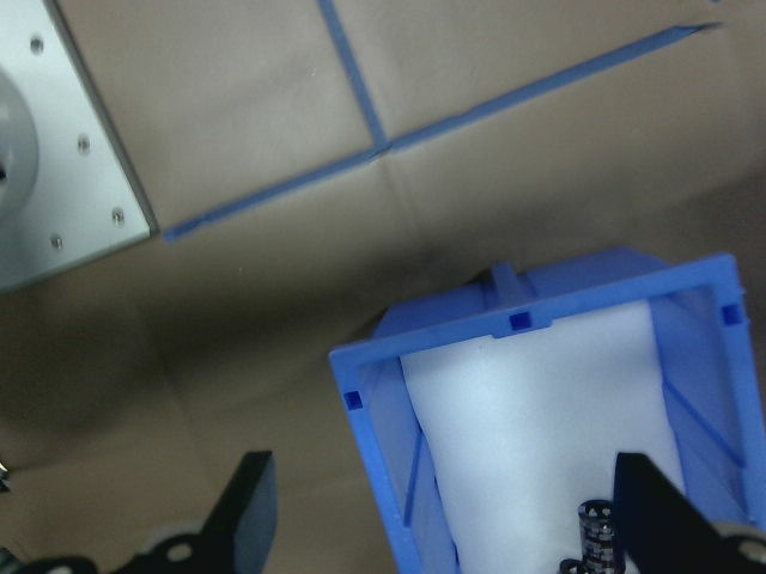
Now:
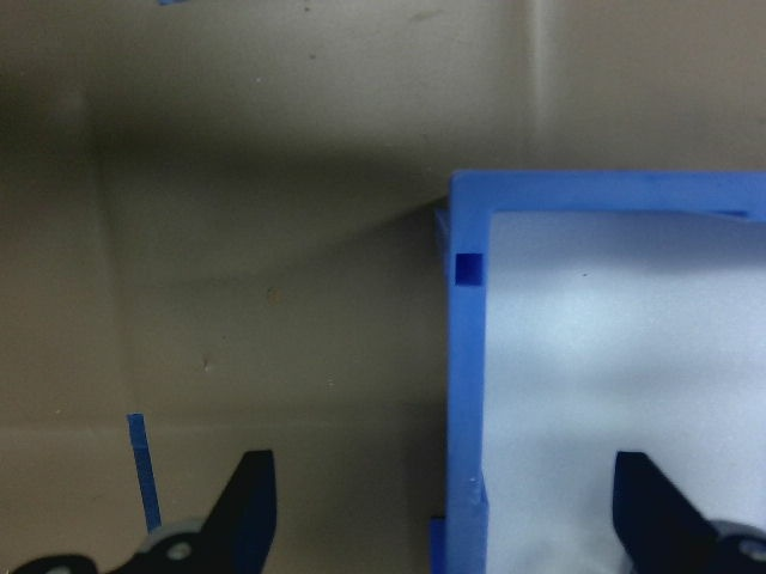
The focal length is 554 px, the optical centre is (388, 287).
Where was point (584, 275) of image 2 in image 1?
[484, 342]
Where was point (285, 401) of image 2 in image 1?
[316, 471]
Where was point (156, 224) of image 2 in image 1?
[201, 375]
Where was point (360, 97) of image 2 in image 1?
[305, 263]
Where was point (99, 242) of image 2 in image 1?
[170, 395]
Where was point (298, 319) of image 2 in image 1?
[308, 415]
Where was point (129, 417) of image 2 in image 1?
hidden
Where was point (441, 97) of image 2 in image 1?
[356, 249]
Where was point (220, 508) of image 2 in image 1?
on the gripper
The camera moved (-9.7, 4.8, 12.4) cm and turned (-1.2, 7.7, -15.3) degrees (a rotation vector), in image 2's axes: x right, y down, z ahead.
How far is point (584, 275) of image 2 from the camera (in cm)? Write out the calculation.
Match in image 1: (484, 342)
Lens distortion: small
With the camera's turn undone = (484, 342) rotated by (1.2, -7.7, 15.3) degrees = (393, 343)
Parallax in x = 393 - 584 = -191 px
Pixels from centre = 393 - 388 = 5 px
Depth = (focal length * move right - pixels from centre * move ahead) / parallax = (554 * (-9.7) - 5 * 12.4) / (-191) = (-5373.8 - 62) / (-191) = -5435.8 / (-191) = 28.5 cm
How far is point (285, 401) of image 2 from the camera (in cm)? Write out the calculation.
Match in image 1: (316, 471)
Lens distortion: small
With the camera's turn undone = (316, 471) rotated by (1.2, -7.7, 15.3) degrees = (194, 428)
Parallax in x = 194 - 285 = -91 px
Pixels from centre = 194 - 388 = -194 px
Depth = (focal length * move right - pixels from centre * move ahead) / parallax = (554 * (-9.7) - (-194) * 12.4) / (-91) = (-5373.8 - (-2405.6)) / (-91) = -2968.2 / (-91) = 32.6 cm
